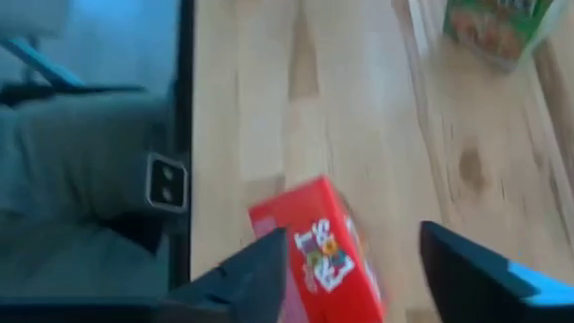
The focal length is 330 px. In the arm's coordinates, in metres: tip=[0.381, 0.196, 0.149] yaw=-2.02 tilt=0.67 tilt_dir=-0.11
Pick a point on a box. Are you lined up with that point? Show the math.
Box: pixel (331, 297)
Spot straight below the gripper: (390, 255)
Offset right in the image ≈ -0.017 m
Offset up in the image ≈ -0.023 m
Image right, in the arm's axes = (cos(yaw), sin(yaw)) = (cos(-2.02), sin(-2.02)) = (-0.434, -0.901)
Image up, in the arm's axes = (-sin(yaw), cos(yaw)) = (0.901, -0.434)
Move = offset right * image right + offset up * image up = -0.017 * (-0.434, -0.901) + (-0.023) * (0.901, -0.434) = (-0.013, 0.025) m
New position = tip + move = (0.381, 0.196) + (-0.013, 0.025) = (0.368, 0.221) m
Length of the move = sqrt((-0.013)^2 + 0.025^2) = 0.028 m
Lined up (within 0.02 m)? 0.028 >= 0.02, so no
